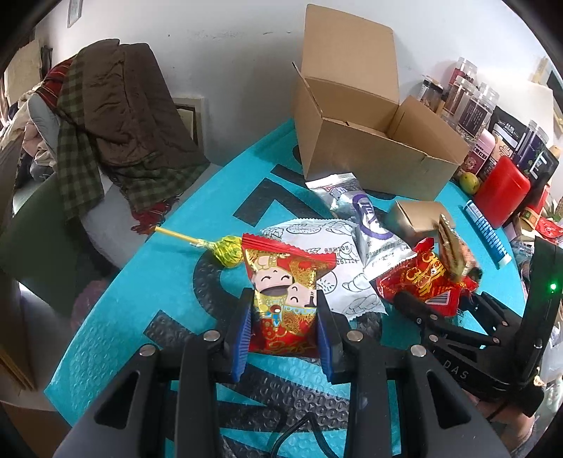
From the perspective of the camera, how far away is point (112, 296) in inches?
5.22

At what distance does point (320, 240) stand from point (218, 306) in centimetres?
9.5

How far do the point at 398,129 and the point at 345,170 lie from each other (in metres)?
0.267

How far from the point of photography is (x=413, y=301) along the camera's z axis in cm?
14.8

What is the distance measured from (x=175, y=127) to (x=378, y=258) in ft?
2.452

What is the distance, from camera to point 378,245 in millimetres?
179

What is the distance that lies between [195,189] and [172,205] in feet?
0.308

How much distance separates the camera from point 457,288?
153 mm

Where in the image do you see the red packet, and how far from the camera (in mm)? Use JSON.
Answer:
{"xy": [426, 282], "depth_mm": 164}

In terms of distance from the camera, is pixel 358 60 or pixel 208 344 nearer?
pixel 208 344

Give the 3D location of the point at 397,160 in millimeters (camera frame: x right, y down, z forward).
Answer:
(144, -97, 227)

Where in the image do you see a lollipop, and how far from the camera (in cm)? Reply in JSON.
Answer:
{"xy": [225, 252], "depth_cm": 16.5}

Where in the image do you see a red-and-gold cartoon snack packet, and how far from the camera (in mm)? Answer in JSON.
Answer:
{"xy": [285, 292], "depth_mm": 99}

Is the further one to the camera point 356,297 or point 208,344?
point 356,297

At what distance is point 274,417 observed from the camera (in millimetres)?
113

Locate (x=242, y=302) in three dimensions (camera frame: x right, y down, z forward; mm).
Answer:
(-18, 30, 98)

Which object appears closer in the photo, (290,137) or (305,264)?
(305,264)

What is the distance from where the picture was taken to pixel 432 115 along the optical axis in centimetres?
27.5

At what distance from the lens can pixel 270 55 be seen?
470 mm

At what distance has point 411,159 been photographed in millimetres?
222
